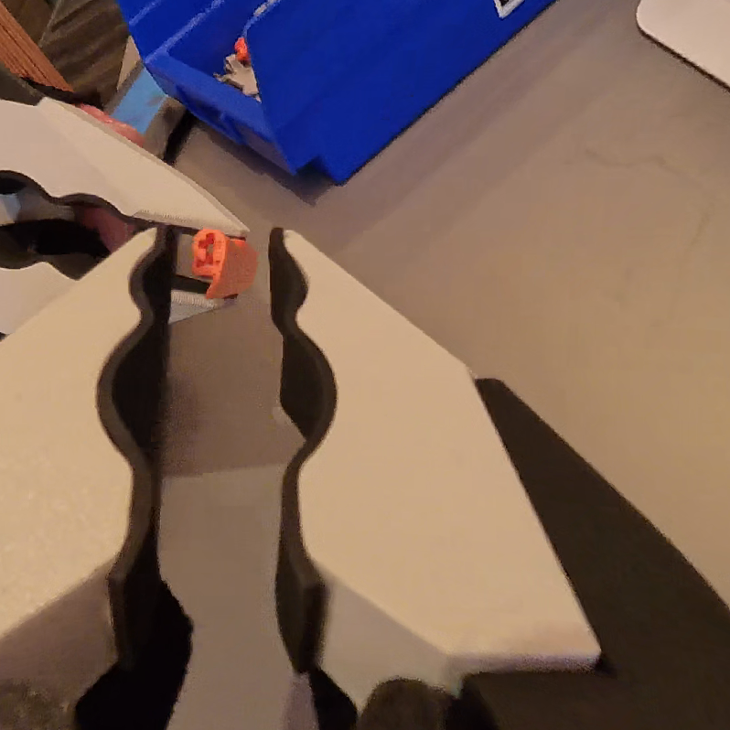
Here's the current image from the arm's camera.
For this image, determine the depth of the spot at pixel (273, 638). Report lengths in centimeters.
24.9
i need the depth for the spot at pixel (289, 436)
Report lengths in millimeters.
296
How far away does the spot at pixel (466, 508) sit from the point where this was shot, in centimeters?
8.2
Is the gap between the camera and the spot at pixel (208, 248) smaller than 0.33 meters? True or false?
true
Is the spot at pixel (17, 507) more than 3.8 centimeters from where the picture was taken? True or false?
true
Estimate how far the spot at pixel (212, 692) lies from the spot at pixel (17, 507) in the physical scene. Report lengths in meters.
0.198
